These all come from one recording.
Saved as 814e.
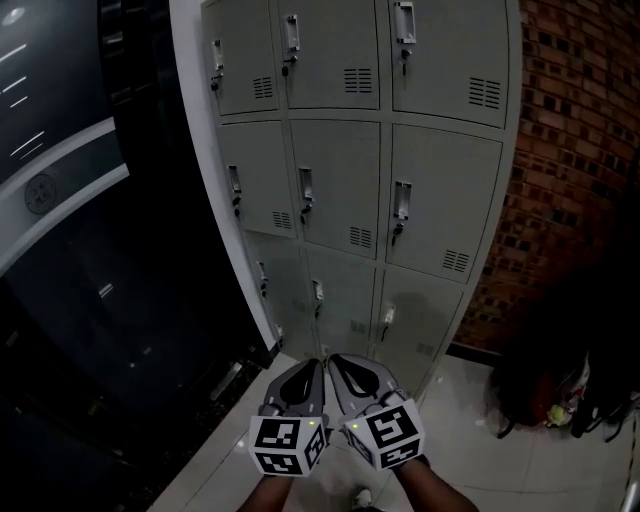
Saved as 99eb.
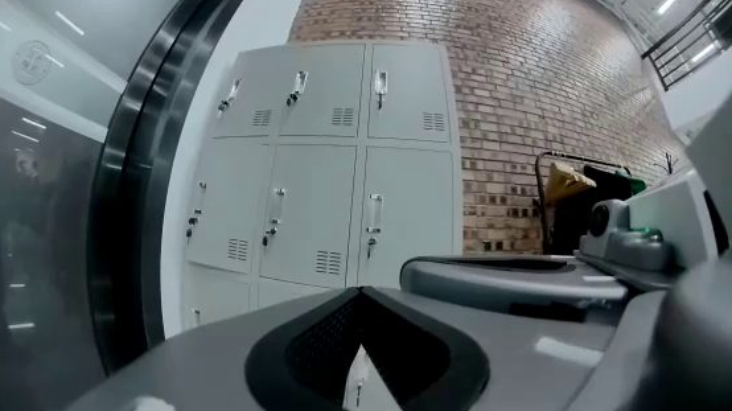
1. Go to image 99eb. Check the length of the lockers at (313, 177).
16.1 inches.
